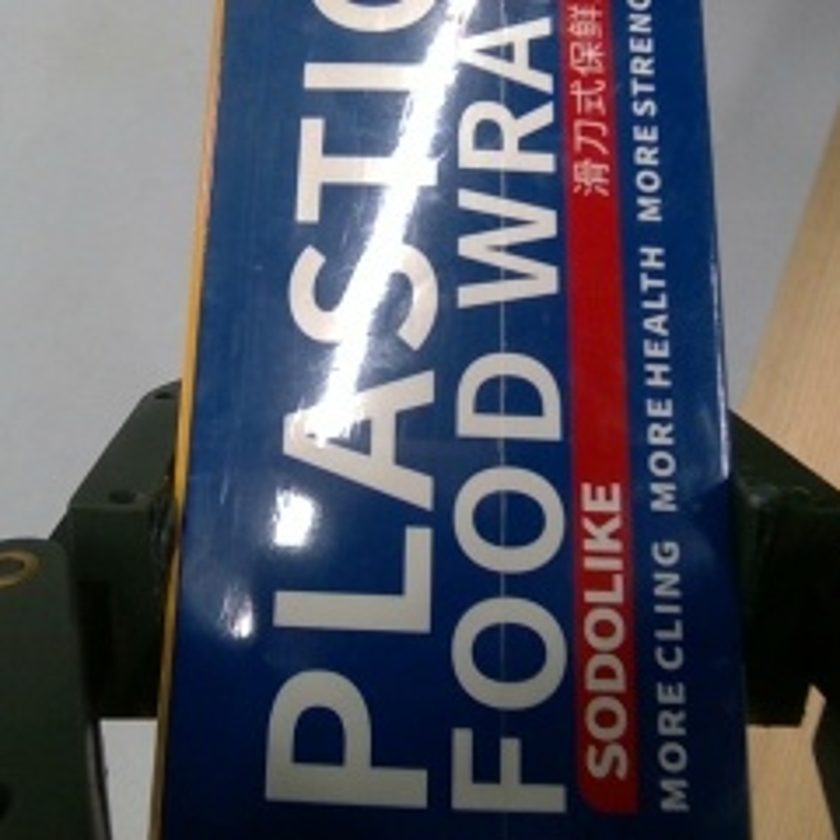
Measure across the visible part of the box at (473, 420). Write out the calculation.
Physical span ≈ 5.6 cm
Edge pixels: (187, 420), (726, 420)
Span in the image = 726 - 187 = 539 px
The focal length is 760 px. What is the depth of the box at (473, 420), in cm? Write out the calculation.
Distance = focal length * physical span / span in the image = 760 * 5.6 / 539 = 7.9 cm
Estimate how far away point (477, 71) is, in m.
0.088
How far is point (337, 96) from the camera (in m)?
0.088
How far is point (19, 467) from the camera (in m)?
0.187
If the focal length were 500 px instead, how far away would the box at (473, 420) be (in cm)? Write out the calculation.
Distance = focal length * physical span / span in the image = 500 * 5.6 / 539 = 5.2 cm
